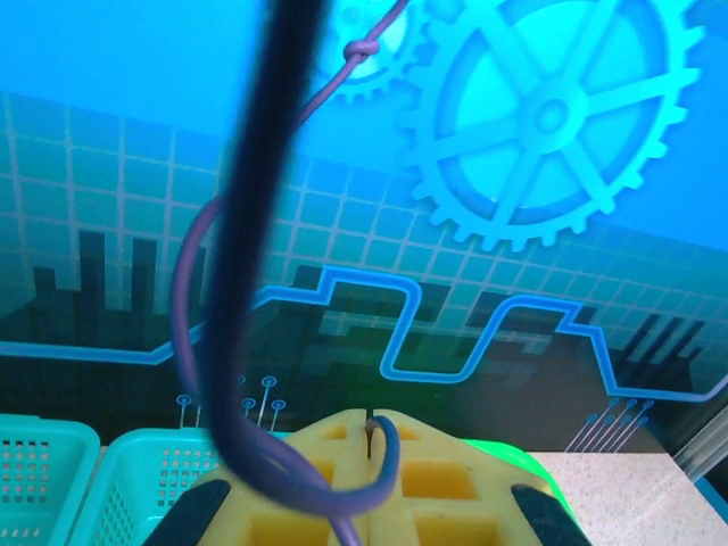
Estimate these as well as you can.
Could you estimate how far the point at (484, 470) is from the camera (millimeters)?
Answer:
about 67 mm
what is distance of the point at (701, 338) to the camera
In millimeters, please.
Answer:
about 639 mm
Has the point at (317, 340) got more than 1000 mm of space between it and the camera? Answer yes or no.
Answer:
no
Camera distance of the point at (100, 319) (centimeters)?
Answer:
about 43.3 cm
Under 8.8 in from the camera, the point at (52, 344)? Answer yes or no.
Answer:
no
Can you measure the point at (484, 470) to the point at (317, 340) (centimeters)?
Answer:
about 44.5 cm
